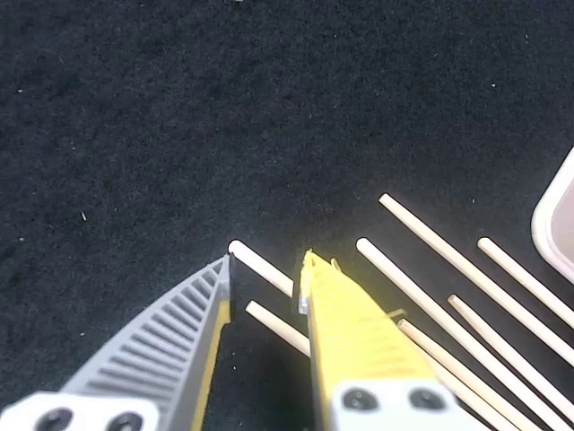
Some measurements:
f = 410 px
Is the spot at pixel [464, 294] less than 7 centimetres away from where the picture was taken?
Answer:
no
The spot at pixel [245, 96] or the spot at pixel [369, 325], which one's closer?
Answer:
In this photo, of the spot at pixel [369, 325] and the spot at pixel [245, 96], the one closer to the camera is the spot at pixel [369, 325].
Which is at a greater distance from the camera, the spot at pixel [151, 321] or the spot at pixel [560, 123]?
Answer:
From the camera's viewpoint, the farther of the spot at pixel [151, 321] and the spot at pixel [560, 123] is the spot at pixel [560, 123].
What's the camera depth reading for the spot at pixel [204, 136]? No need to be exact.
Answer:
Looking through the camera, the spot at pixel [204, 136] is about 17 centimetres away.
What distance is there between the spot at pixel [204, 136] and the spot at pixel [369, 325]? No need to be exact.
Answer:
Measured point to point, the spot at pixel [204, 136] and the spot at pixel [369, 325] are 11 centimetres apart.
How far away does the spot at pixel [195, 60] sit from the point where this was shot? No need to be exact.
Answer:
Along the camera's viewing axis, the spot at pixel [195, 60] is 18 centimetres out.
